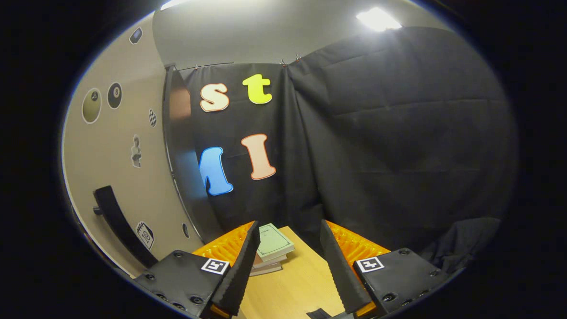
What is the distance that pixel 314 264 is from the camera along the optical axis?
0.497 m

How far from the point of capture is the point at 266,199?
92.2 cm

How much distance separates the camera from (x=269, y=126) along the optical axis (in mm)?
980

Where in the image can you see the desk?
(292,290)

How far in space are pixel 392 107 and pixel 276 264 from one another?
0.928 metres

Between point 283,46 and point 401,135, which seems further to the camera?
point 283,46

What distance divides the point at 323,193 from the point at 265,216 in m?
0.400

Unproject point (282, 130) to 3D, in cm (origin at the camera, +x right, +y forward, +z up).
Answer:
(-1.0, 101.2, 22.1)

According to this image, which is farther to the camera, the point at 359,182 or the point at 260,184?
the point at 260,184

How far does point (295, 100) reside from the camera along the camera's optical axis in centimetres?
99.8

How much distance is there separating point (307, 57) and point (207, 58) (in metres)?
0.767

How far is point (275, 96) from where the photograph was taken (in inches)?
40.22

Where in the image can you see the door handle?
[119,226]

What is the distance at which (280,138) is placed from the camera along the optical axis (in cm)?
100.6

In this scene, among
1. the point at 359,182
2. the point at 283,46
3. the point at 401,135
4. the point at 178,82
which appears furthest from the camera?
the point at 283,46

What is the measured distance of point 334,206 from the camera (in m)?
0.784

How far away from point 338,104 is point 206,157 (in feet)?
2.594

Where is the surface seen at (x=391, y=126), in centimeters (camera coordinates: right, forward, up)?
(47.2, 53.9, 16.8)

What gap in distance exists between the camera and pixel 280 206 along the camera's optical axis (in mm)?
963
